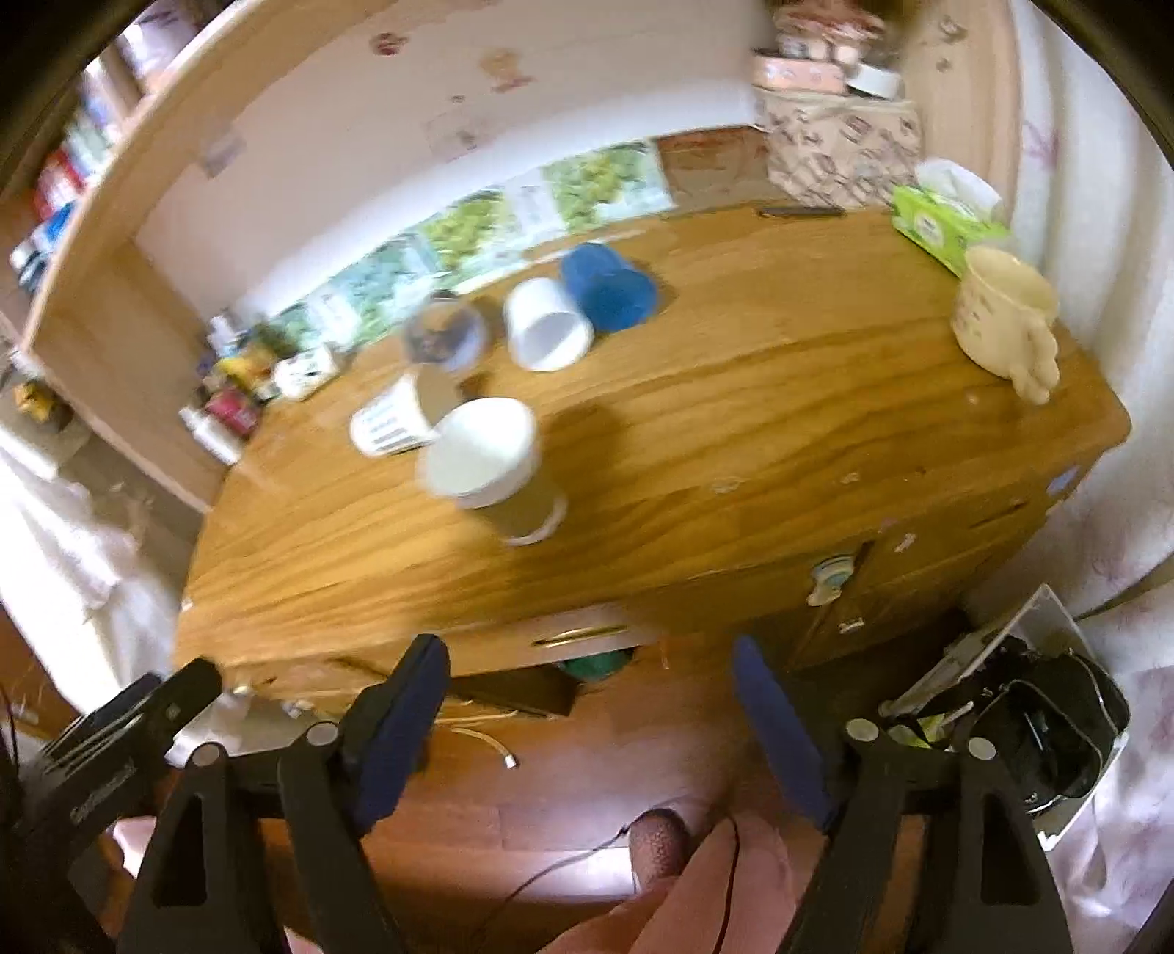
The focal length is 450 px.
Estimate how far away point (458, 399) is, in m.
0.39
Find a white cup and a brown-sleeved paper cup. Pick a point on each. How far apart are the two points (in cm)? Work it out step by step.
White cup: pixel (548, 329), depth ~ 35.7 cm
Brown-sleeved paper cup: pixel (483, 461), depth ~ 24.9 cm
Gap in the image plane ~ 12.9 cm
Depth gap = 35.7 - 24.9 = 10.8 cm
Total distance = sqrt(gap in the image plane**2 + depth gap**2) = sqrt(12.9**2 + 10.8**2) = 16.8 cm
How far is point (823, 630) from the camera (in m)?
0.55
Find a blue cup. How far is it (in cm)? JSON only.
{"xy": [613, 293], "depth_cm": 35.8}
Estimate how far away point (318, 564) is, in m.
0.37
